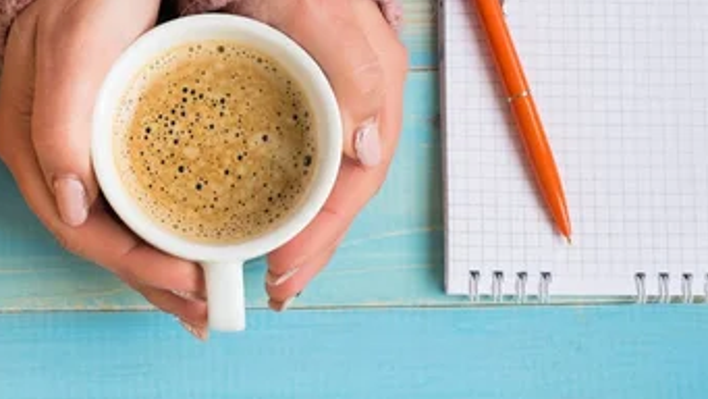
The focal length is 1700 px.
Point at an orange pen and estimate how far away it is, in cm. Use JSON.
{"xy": [505, 52], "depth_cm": 68.6}
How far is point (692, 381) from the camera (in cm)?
69.1
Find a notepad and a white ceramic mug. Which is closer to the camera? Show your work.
Notepad: pixel (594, 98), depth ≈ 69.7 cm
White ceramic mug: pixel (221, 252), depth ≈ 59.3 cm
Compare the depths: 59.3 < 69.7
Closer to the camera: white ceramic mug
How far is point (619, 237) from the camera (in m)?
0.694
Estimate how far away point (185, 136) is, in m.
0.616
